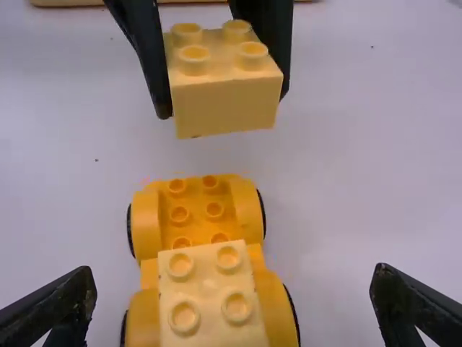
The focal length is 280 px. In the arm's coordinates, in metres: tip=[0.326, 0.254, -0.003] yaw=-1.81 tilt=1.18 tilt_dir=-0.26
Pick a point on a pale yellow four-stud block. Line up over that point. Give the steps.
Pale yellow four-stud block: at (227, 105)
Spot straight below the gripper: (233, 280)
Offset right in the image ≈ -0.004 m
Offset up in the image ≈ 0.031 m
Image right, in the arm's axes = (cos(yaw), sin(yaw)) = (cos(-1.81), sin(-1.81)) = (-0.237, -0.972)
Image up, in the arm's axes = (-sin(yaw), cos(yaw)) = (0.972, -0.237)
Move = offset right × image right + offset up × image up = -0.004 × (-0.237, -0.972) + 0.031 × (0.972, -0.237) = (0.031, -0.003) m
New position = tip + move = (0.326, 0.254) + (0.031, -0.003) = (0.357, 0.251) m
Length of the move = √(0.031² + (-0.003)²) = 0.031 m
Lined up before the move (within 0.02 m)? 0.031 ≥ 0.02, so no
